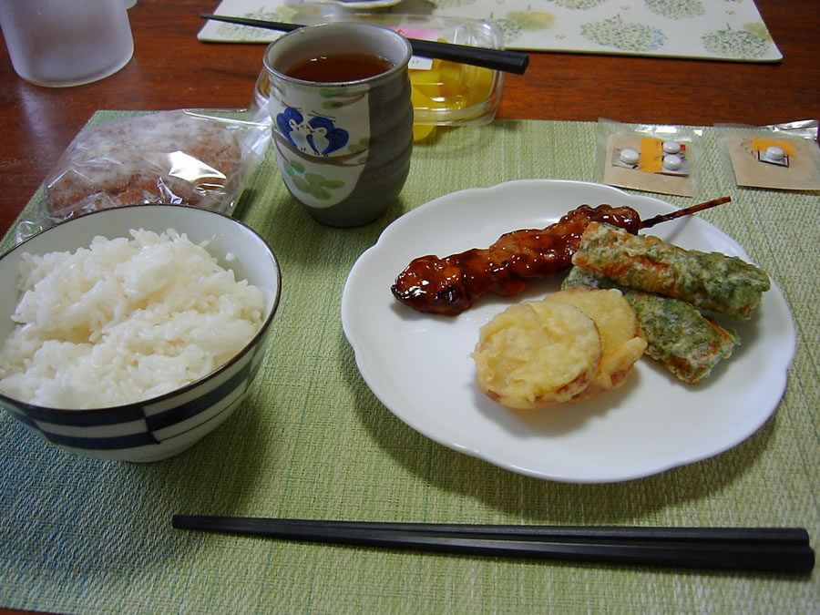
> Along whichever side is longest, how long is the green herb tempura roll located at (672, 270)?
It's about 8.1 cm long.
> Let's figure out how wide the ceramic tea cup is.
Maybe 6.8 cm.
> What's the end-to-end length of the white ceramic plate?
I'd guess 18.5 cm.
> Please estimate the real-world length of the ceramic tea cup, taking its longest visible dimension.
It comes to about 9.9 cm.
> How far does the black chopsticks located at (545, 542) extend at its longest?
Roughly 23.5 cm.
